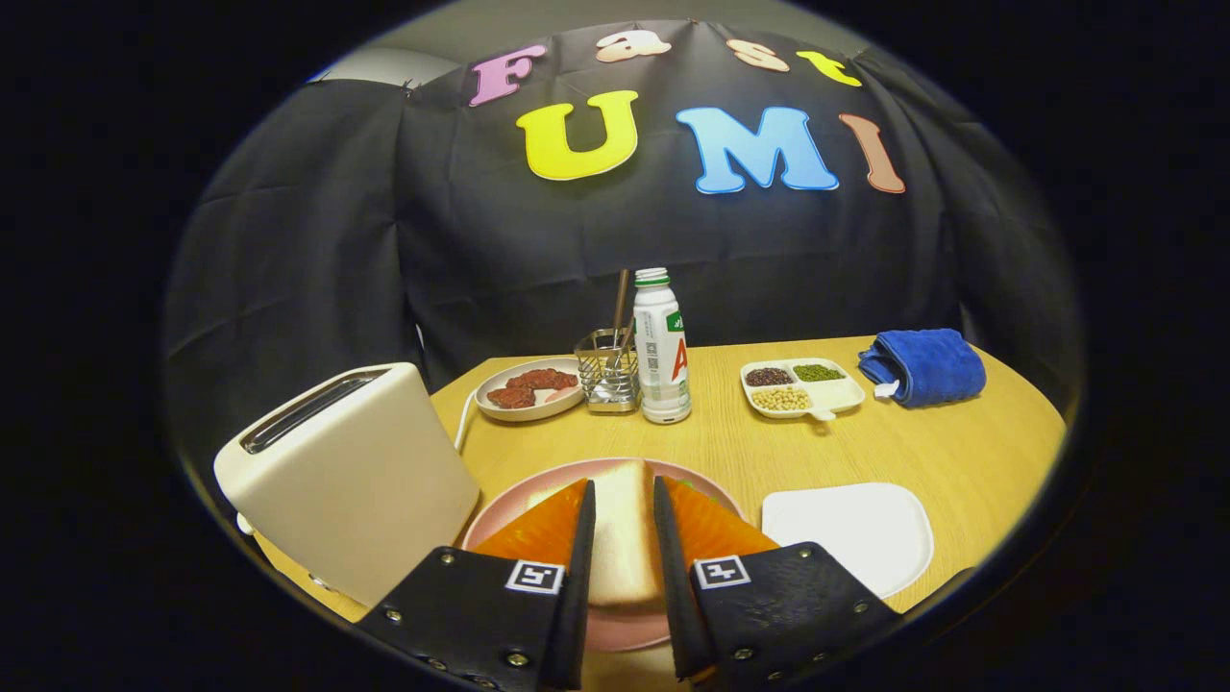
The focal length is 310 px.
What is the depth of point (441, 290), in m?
0.794
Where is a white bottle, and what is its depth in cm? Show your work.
Location: (661, 346)
Opposite edges: (637, 348), (685, 343)
Apparent span = √((685 − 637)² + (348 − 343)²) = 48 px
Real span ≈ 5.8 cm
Distance from the camera = focal length × real span ÷ apparent span = 310 × 5.8 ÷ 48 = 37.5 cm
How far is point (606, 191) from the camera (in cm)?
64.2
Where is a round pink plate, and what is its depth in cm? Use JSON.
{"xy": [509, 509], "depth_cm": 22.9}
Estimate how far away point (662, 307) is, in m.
0.350
